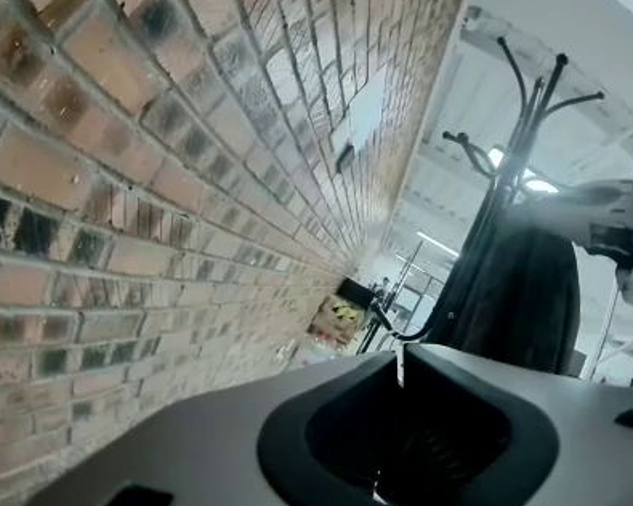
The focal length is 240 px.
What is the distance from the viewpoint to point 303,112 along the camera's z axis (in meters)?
0.471

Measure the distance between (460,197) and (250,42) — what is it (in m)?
3.323

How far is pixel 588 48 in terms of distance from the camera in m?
0.451

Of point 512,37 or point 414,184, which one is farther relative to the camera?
point 414,184

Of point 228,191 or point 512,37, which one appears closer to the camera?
point 228,191

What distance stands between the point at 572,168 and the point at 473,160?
2.182 metres

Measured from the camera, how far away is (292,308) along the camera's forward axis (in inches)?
52.52

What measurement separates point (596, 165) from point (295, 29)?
2.393 meters

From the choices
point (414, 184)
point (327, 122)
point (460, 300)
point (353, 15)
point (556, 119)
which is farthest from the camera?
point (414, 184)

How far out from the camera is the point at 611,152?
0.825 m

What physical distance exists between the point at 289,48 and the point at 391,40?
422mm

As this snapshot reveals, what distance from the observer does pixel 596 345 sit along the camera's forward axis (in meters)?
0.741

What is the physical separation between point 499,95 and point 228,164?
6.578ft

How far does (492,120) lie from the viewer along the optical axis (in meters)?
1.506

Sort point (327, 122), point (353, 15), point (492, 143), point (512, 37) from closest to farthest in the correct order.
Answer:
point (353, 15) < point (327, 122) < point (512, 37) < point (492, 143)

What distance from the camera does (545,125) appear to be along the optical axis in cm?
114.1

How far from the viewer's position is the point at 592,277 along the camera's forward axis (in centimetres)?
199.4

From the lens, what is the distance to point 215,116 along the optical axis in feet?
1.047

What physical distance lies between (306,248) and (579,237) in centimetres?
92.9

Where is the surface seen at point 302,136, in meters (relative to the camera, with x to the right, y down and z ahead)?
(-0.043, -0.260, 0.526)

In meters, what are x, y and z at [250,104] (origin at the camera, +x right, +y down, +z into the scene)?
(-0.115, -0.227, 0.355)

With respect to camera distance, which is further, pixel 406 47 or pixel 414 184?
pixel 414 184

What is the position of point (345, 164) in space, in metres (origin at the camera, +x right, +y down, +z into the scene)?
(0.089, -0.307, 0.805)
